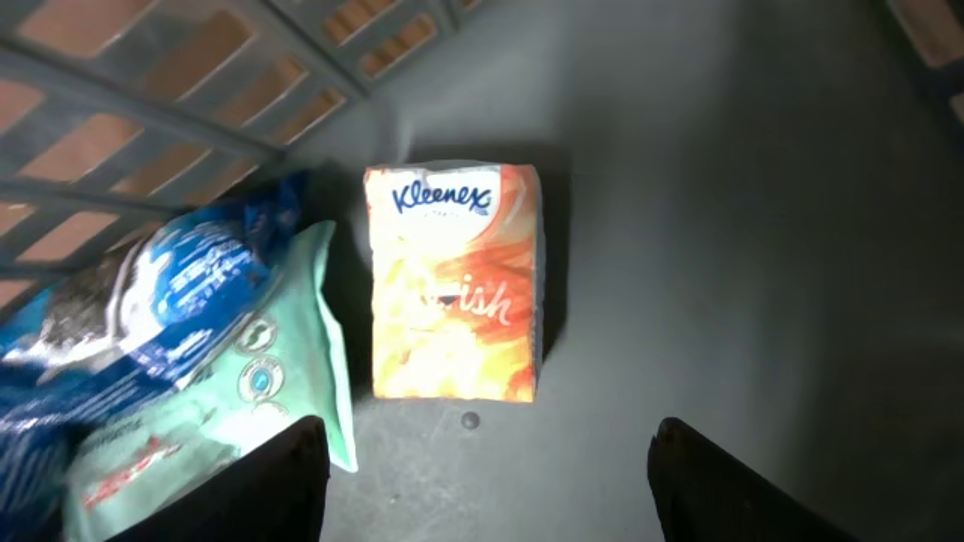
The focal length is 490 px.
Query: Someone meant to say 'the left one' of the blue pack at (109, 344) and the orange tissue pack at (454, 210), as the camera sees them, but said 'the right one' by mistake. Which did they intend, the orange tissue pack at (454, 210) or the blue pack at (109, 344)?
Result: the blue pack
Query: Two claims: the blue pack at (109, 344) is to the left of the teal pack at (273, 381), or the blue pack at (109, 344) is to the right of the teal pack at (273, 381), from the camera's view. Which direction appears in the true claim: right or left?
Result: left
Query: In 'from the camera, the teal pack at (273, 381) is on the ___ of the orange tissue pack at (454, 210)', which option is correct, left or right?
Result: left
